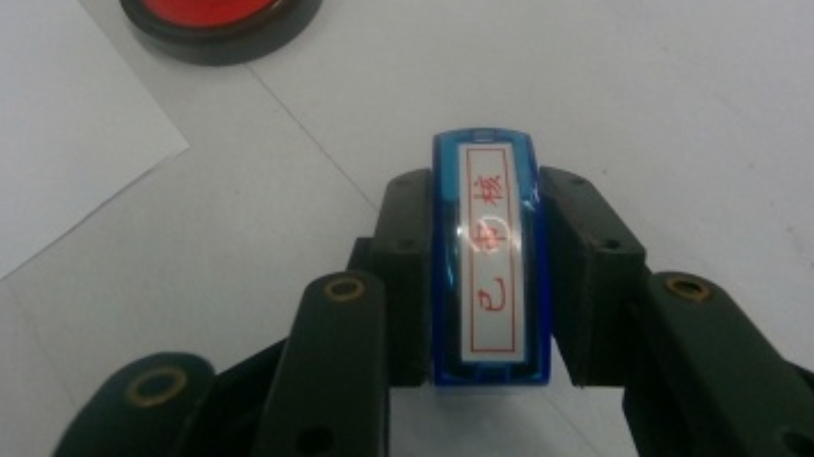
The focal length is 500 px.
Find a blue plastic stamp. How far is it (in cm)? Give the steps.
Pixel: (490, 284)
Opposite edges: (491, 129), (491, 385)
Apparent span = 385 - 129 = 256 px
Physical span ≈ 4.4 cm
Depth = focal length · physical span / apparent span = 500 · 4.4 / 256 = 8.6 cm
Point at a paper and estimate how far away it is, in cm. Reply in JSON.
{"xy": [65, 131], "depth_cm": 15.9}
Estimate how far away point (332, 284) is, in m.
0.071
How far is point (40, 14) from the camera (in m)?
0.178
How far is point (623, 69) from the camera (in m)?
0.168
